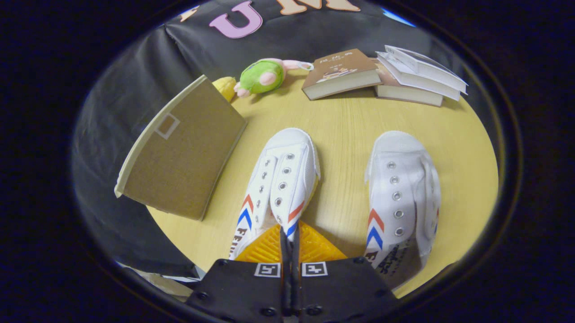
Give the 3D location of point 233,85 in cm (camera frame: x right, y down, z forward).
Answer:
(-21.4, -34.8, 43.9)

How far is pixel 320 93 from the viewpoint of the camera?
26.7cm

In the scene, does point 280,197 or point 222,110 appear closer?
point 280,197

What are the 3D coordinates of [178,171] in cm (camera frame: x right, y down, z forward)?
(-18.3, 0.7, 19.0)

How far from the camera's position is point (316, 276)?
0.057 meters

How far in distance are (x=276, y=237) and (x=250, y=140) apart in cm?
24.7

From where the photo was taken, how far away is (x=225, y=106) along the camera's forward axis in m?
0.264

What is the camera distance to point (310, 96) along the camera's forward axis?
0.284 metres

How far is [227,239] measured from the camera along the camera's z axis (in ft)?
0.664

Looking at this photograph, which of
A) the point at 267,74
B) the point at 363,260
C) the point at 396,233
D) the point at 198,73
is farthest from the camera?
the point at 198,73

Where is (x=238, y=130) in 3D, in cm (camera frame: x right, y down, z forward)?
(-12.0, -9.7, 31.3)

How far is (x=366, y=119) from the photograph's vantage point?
22.3 centimetres

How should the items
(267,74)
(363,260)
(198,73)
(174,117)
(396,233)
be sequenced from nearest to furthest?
(363,260)
(396,233)
(174,117)
(267,74)
(198,73)

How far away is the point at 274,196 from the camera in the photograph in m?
0.145

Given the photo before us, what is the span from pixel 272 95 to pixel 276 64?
111 mm

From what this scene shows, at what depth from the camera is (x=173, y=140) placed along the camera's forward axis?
0.174m

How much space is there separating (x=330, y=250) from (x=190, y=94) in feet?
1.025

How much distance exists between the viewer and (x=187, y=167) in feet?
0.674

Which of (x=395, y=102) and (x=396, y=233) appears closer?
(x=396, y=233)

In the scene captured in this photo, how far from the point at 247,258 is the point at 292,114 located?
0.976ft

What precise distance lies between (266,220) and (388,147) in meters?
0.160

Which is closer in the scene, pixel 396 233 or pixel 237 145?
pixel 396 233

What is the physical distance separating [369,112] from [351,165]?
0.127 meters
